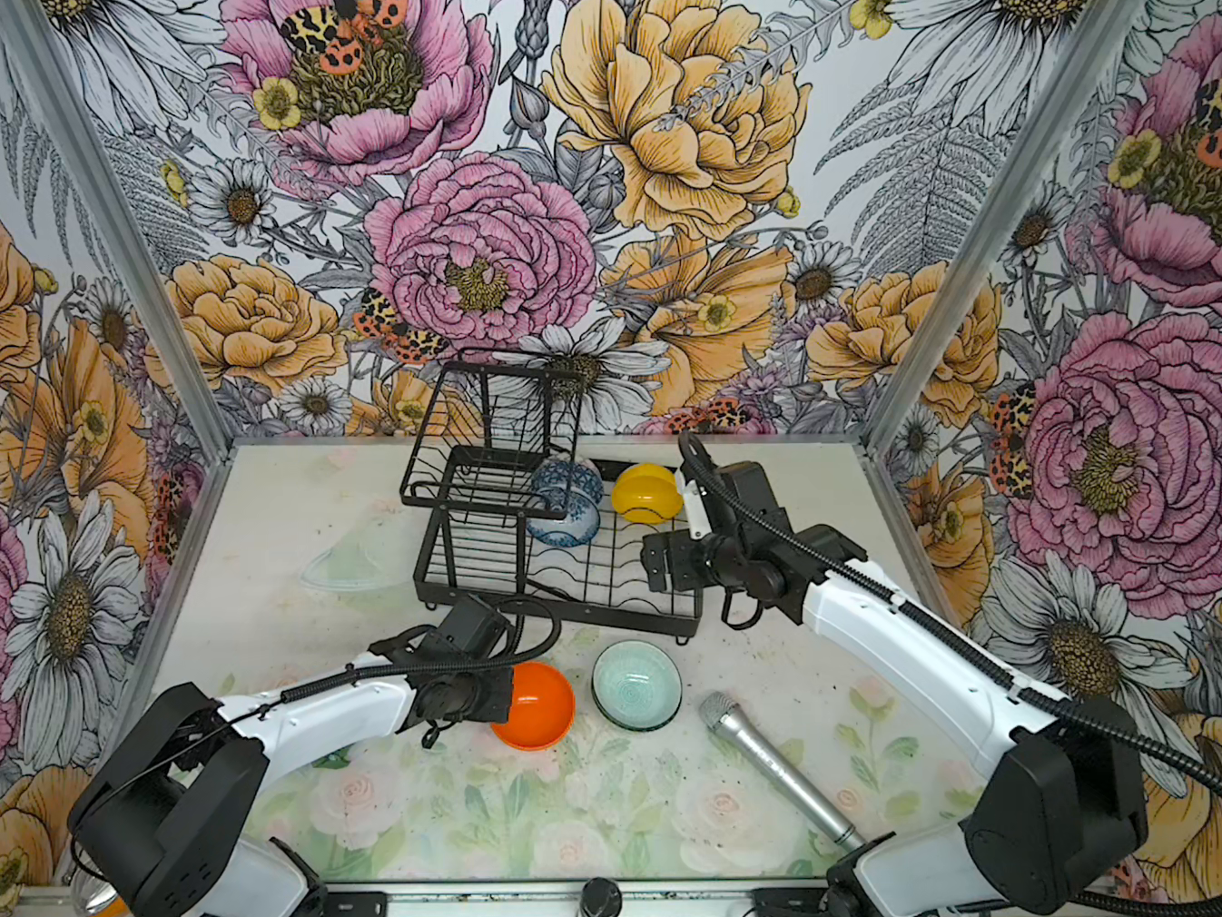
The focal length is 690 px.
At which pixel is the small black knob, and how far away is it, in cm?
(600, 898), 68.6 cm
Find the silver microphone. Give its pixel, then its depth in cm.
(721, 709), 87.4 cm
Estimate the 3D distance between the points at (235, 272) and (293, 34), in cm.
34.1
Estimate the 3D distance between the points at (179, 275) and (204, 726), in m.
0.784
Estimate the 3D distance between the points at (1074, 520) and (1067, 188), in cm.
40.8
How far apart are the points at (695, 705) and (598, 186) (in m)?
0.711
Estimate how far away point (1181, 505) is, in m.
0.708
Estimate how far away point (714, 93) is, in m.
0.850
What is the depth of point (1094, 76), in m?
0.799
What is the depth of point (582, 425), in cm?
126.9
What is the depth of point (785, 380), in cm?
118.9
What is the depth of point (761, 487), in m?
0.652
